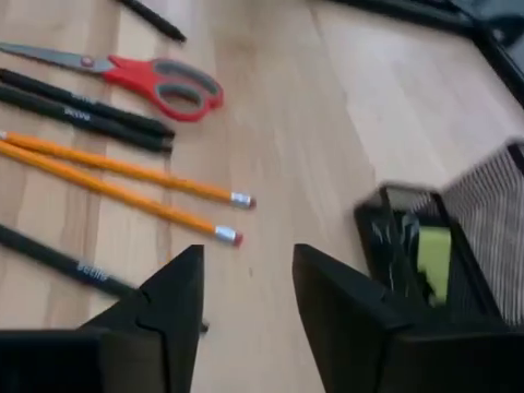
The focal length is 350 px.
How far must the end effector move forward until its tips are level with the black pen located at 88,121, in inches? 6.4 in
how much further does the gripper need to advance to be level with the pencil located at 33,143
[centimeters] 13.8 cm
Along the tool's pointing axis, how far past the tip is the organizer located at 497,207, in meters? 0.116 m
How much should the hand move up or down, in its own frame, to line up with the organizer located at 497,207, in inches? Down by 1.2 in
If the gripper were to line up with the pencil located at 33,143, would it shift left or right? Left
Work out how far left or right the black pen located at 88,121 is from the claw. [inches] Left by 4.0 in
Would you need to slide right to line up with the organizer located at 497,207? Yes
